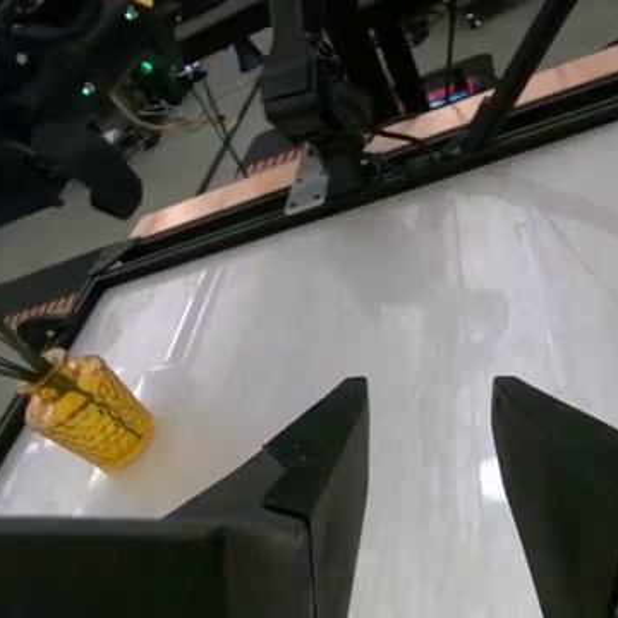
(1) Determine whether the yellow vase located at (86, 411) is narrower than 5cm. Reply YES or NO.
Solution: NO
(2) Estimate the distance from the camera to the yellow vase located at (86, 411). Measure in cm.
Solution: 44.2cm
